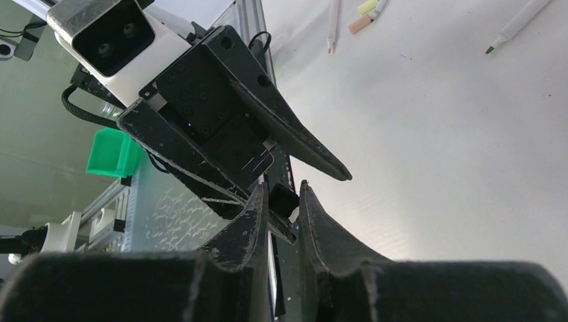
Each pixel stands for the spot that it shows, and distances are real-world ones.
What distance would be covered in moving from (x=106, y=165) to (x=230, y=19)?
511 millimetres

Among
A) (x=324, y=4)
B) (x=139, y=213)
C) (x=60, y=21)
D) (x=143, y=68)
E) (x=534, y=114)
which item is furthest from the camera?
(x=139, y=213)

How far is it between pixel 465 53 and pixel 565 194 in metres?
0.162

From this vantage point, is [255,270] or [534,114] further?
[534,114]

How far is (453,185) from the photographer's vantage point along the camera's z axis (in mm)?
289

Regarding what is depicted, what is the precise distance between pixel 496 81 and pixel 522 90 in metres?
0.024

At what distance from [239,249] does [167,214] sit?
0.602 meters

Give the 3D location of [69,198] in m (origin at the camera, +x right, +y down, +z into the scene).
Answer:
(-1.111, 0.194, 1.673)

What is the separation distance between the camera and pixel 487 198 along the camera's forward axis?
267mm

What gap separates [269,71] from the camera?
550 mm

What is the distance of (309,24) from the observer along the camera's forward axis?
0.520m

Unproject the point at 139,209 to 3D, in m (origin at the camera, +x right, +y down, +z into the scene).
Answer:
(-0.328, 0.109, 0.734)

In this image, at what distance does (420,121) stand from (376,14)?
178 mm

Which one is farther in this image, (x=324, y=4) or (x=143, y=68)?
(x=324, y=4)

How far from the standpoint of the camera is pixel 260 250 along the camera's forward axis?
0.261 feet

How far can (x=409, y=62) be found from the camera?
36.5cm

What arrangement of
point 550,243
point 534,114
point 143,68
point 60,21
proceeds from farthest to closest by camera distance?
point 534,114 → point 550,243 → point 143,68 → point 60,21

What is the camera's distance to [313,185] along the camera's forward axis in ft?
1.333

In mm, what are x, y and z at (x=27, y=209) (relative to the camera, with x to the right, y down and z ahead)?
(-1323, 247, 1663)

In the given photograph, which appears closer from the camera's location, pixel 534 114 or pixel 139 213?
pixel 534 114

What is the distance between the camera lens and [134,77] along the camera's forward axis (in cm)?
18.8

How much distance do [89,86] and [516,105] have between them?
0.352 metres

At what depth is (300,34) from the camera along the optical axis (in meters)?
0.528
